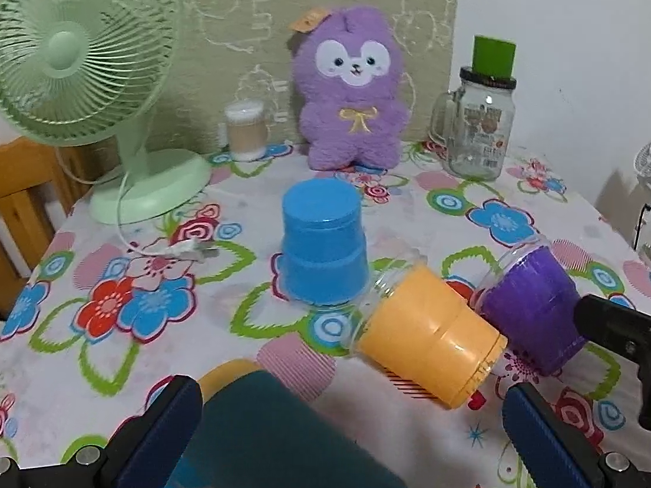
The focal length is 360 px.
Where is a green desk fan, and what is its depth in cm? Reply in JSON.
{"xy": [81, 59], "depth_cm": 20.2}
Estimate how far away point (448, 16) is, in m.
0.417
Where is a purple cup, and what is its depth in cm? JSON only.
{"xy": [532, 311], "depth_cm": 21.3}
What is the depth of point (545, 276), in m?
0.213
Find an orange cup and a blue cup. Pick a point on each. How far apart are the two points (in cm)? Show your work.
Orange cup: pixel (429, 335), depth ≈ 19.1 cm
Blue cup: pixel (322, 247), depth ≈ 23.7 cm
Offset across the image ≈ 7.9 cm
Depth offset = 23.7 - 19.1 = 4.6 cm
Straight-line distance = √(offset across the image² + depth offset²) = √(7.9² + 4.6²) = 9.1 cm
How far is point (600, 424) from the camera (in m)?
0.194
